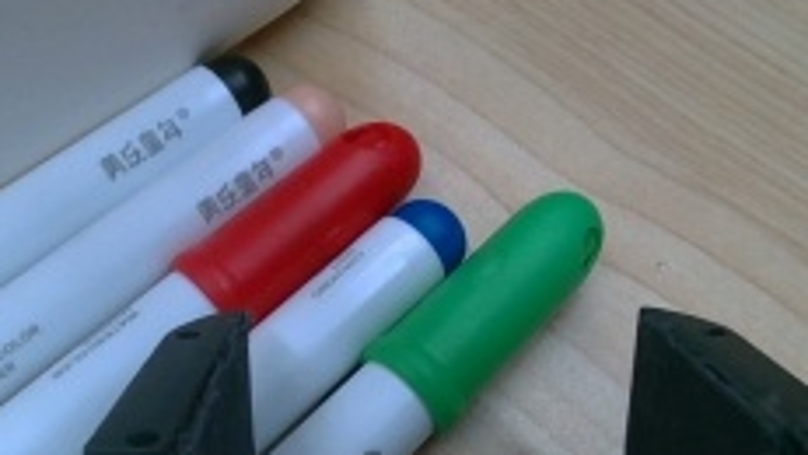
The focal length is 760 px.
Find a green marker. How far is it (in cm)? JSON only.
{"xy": [473, 320], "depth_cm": 11.4}
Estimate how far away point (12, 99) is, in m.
0.11
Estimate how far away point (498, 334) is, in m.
0.12
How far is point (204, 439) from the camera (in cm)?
7.1
